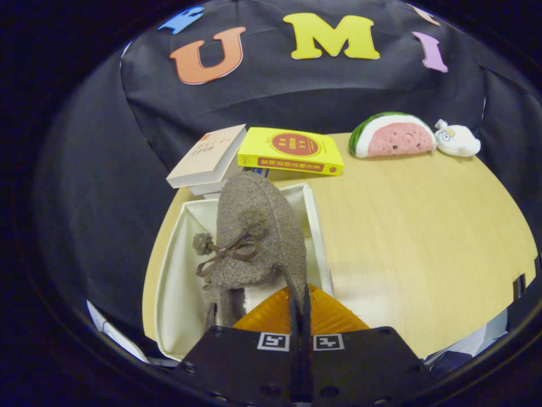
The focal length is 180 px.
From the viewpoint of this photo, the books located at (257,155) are 429 mm away.
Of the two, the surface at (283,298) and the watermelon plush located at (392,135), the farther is the watermelon plush located at (392,135).
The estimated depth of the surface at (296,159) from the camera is 427 mm.
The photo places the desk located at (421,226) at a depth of 276 mm.
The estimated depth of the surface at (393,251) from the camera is 265 mm.
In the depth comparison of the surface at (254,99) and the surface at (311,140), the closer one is the surface at (311,140).
